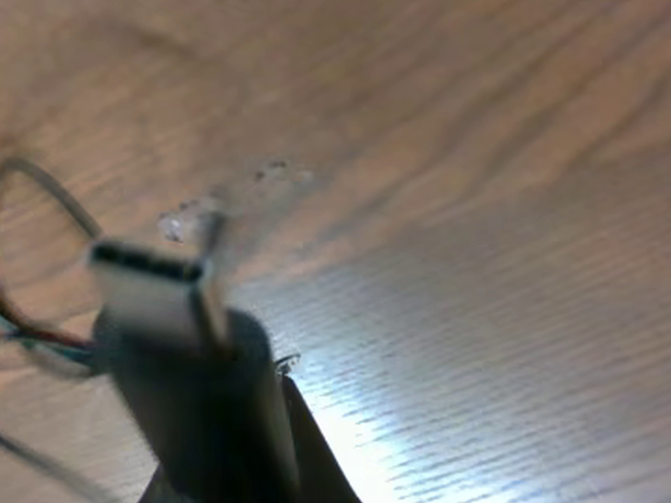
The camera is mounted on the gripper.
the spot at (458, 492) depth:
32 cm.
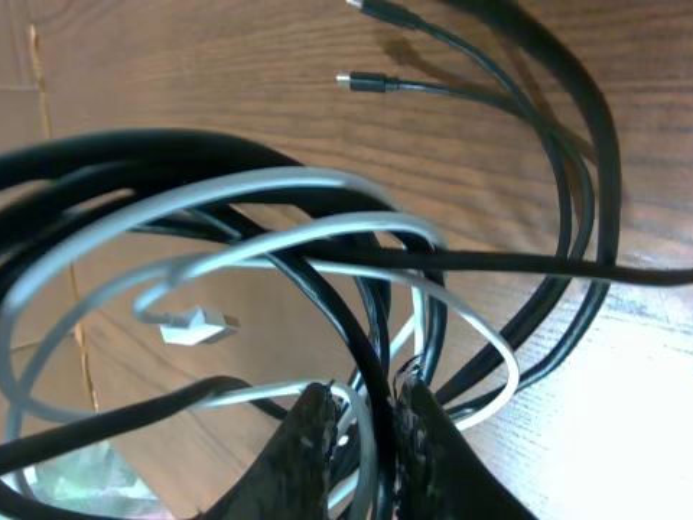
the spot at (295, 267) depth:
10 cm.
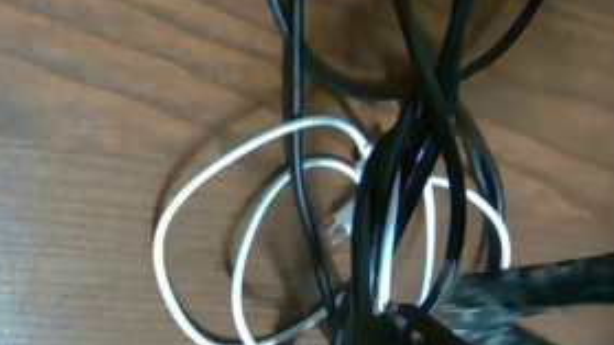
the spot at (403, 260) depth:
31 cm.
